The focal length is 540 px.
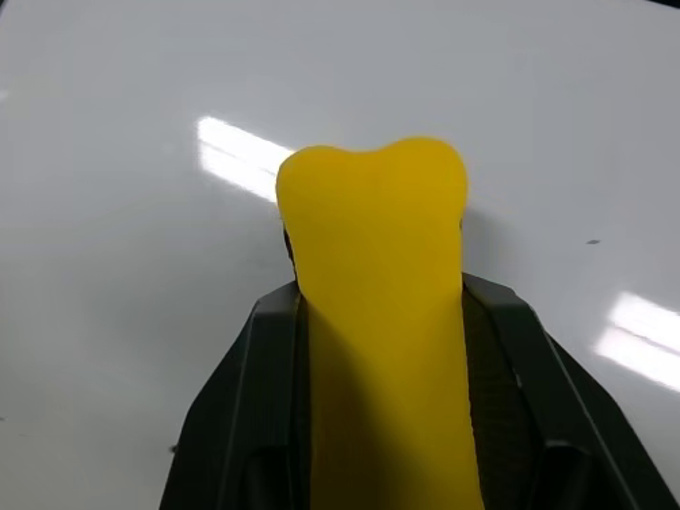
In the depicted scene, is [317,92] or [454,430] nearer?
[454,430]

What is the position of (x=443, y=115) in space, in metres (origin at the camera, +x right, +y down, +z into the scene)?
(0.026, -0.034, 0.132)

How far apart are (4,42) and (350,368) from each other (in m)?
0.156

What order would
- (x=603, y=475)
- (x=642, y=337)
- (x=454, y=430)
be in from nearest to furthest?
(x=603, y=475) < (x=454, y=430) < (x=642, y=337)

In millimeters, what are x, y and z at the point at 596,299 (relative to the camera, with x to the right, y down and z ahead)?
(57, 10, 120)

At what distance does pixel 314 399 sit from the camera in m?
0.090

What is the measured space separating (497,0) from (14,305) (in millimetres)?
153

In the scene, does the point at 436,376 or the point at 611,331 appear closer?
the point at 436,376

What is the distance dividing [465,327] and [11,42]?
0.164 meters

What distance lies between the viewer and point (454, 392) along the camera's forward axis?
3.46 inches

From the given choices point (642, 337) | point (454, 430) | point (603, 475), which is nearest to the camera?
point (603, 475)

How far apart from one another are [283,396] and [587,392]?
0.126 ft

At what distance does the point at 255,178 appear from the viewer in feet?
0.456

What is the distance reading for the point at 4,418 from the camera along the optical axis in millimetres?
142

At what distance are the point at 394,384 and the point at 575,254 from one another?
60 millimetres

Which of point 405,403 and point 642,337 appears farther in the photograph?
point 642,337

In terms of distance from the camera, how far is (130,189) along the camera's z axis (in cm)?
14.6

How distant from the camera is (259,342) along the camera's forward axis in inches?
2.97

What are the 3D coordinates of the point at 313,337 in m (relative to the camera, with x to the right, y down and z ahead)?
(-0.004, 0.014, 0.090)

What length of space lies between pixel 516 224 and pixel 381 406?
0.197 feet

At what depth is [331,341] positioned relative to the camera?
0.089 meters

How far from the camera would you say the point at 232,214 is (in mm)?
138

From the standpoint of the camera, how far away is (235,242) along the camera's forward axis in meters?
0.137
